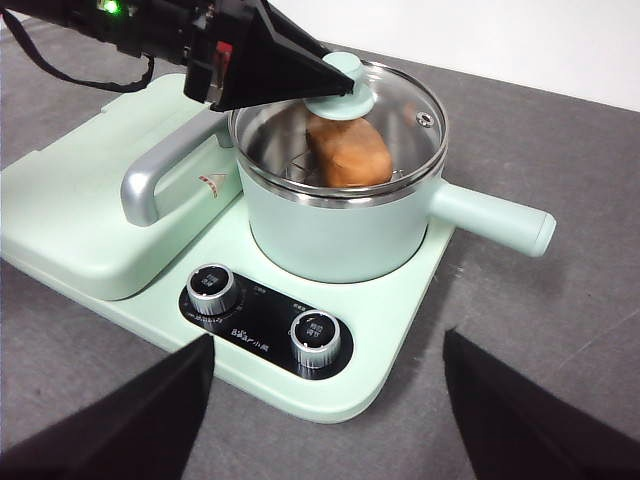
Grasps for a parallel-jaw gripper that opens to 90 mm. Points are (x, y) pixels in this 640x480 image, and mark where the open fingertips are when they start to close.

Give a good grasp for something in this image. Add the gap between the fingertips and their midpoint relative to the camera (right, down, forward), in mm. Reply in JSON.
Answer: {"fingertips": [[275, 342], [355, 341]], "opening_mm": 54, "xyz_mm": [-9, 71, 306]}

